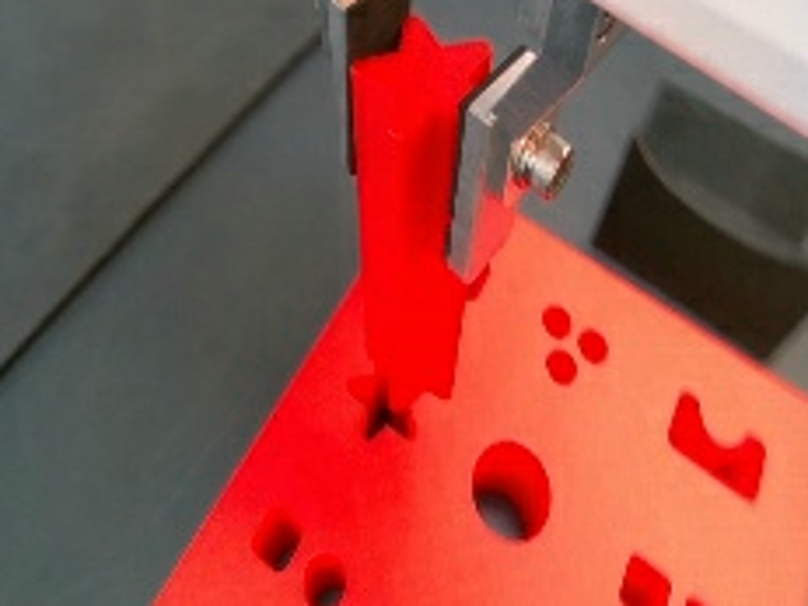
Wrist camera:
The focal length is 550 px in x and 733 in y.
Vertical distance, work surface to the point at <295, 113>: 0.0 inches
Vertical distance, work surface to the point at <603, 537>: 1.9 inches
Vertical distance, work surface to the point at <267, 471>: 1.9 inches
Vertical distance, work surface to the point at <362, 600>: 1.9 inches
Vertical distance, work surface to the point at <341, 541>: 1.9 inches
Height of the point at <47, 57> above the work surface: 3.0 inches
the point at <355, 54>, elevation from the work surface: 8.0 inches
